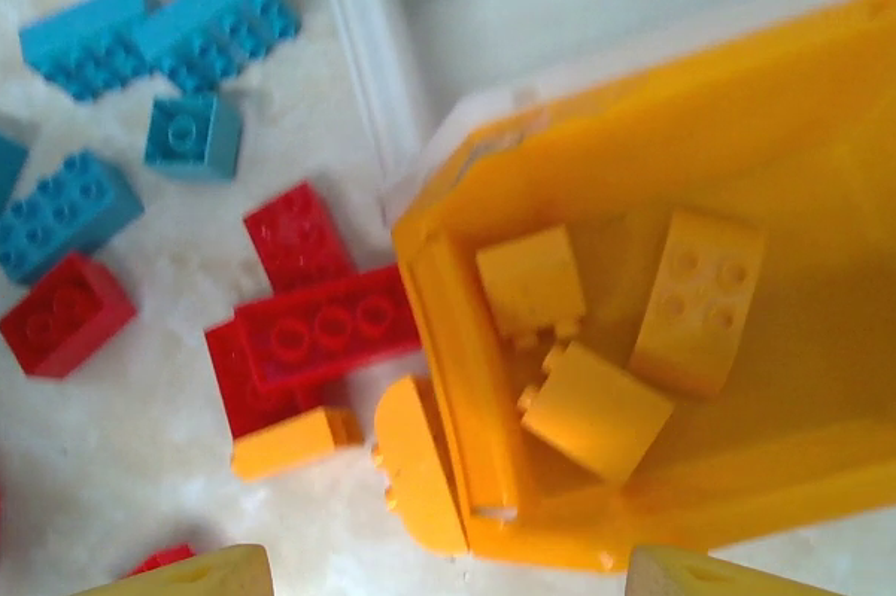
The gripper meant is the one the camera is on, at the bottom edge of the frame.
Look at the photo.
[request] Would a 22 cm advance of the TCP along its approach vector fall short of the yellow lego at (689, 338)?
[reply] nope
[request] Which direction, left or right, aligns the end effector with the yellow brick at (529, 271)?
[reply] To line up with the yellow brick at (529, 271), the gripper must shift right.
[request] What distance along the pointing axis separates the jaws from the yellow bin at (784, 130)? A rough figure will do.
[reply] Moving straight along its axis, the tool tip reaches the level of the yellow bin at (784, 130) after 14 cm.
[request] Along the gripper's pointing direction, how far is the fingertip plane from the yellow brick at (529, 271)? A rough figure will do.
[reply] Along where the gripper points, the separation between its tips and the yellow brick at (529, 271) is 12 cm.
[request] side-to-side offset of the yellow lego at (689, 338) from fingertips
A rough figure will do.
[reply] For the fingers to line up with the yellow lego at (689, 338), the hand should shift 8 cm right.
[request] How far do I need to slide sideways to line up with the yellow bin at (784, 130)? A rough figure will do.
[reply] With respect to the gripper tips, the lateral displacement of the yellow bin at (784, 130) is 11 cm right.
